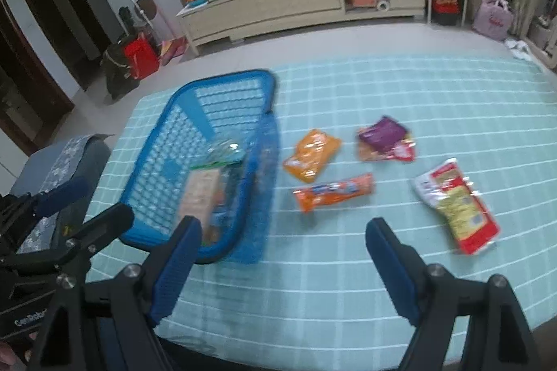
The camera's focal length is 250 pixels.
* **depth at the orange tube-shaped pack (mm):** 303
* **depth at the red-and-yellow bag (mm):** 264
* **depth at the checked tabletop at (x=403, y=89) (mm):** 417
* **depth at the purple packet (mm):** 352
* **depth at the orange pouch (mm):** 367
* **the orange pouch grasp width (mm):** 58
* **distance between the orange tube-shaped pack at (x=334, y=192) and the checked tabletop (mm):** 259
